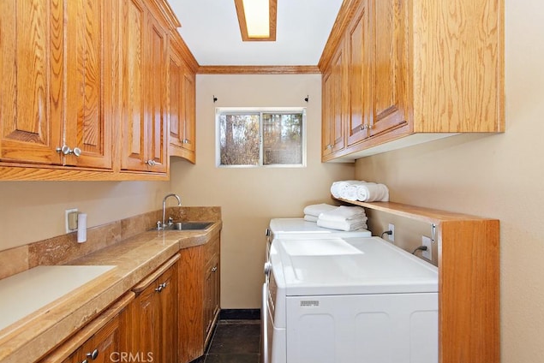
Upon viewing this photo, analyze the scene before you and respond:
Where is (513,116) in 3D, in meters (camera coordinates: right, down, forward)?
(0.86, -0.23, 1.03)

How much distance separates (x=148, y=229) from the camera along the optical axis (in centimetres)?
250

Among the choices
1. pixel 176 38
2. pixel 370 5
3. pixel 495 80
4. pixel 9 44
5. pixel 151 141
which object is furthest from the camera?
pixel 176 38

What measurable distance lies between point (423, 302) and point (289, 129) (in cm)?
222

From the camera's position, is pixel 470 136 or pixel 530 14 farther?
pixel 470 136

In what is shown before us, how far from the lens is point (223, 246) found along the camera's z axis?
2965 mm

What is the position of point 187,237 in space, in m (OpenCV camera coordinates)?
(-0.63, 0.42, 2.15)

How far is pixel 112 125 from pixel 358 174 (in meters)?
2.18

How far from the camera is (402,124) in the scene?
3.83 feet

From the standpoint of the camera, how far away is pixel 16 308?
3.01 ft

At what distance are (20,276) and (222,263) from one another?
190 cm

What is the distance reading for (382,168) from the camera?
2.22m

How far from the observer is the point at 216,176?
117 inches

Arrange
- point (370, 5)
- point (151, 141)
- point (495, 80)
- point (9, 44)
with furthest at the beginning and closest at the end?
point (151, 141)
point (370, 5)
point (495, 80)
point (9, 44)

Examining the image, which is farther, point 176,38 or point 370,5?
point 176,38

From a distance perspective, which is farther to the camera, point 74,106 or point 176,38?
point 176,38

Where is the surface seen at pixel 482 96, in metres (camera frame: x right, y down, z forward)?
(0.78, -0.32, 1.07)

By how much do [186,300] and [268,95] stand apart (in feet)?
6.72

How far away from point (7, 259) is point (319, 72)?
2752 millimetres

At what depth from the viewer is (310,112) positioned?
298 centimetres

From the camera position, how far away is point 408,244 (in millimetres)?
1800

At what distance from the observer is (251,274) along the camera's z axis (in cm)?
295

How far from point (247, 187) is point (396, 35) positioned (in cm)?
206
